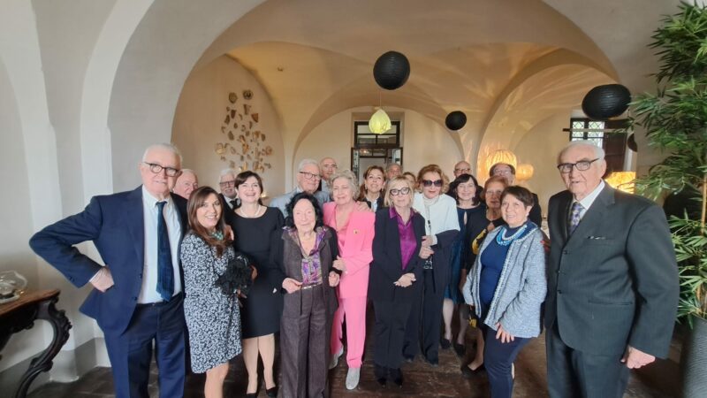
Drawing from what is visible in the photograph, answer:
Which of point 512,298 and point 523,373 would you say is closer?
point 512,298

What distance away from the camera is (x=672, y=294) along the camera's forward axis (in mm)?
1467

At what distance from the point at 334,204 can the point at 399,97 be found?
738 centimetres

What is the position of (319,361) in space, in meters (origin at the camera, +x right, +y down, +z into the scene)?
(-0.24, 1.16, 2.18)

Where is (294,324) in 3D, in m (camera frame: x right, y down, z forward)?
(-0.40, 0.85, 2.07)

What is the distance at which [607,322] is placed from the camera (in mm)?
1625

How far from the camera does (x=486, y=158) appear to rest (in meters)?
8.09

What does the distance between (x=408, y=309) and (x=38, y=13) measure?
3514mm

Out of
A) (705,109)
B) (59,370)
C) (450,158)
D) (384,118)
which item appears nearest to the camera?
(705,109)

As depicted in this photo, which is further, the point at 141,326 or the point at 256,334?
the point at 256,334

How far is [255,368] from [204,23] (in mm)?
3163

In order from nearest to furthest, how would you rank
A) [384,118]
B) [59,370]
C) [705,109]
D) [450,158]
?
[705,109]
[59,370]
[384,118]
[450,158]

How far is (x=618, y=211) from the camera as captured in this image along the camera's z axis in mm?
1602

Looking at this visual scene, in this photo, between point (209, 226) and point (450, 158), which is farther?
point (450, 158)

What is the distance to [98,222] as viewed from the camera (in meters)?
1.75

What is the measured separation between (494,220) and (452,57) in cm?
421

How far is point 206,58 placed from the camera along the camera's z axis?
12.7 feet

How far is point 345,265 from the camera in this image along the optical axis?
92.4 inches

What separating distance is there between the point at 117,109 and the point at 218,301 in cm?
204

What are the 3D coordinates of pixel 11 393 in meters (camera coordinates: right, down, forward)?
(-2.56, 1.45, 2.29)

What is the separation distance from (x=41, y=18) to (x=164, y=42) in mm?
809

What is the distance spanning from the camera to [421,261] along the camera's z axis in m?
2.55

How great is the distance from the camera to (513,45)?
5.27m
